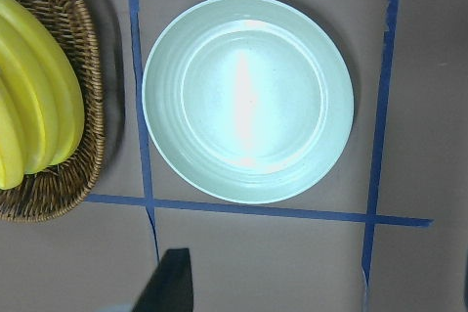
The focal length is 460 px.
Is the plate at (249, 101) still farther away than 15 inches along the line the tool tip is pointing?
no
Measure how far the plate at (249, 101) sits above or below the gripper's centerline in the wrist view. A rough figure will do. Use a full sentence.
Looking through the wrist camera, the vertical separation between the gripper's forward line and the plate at (249, 101) is 1 inch up.
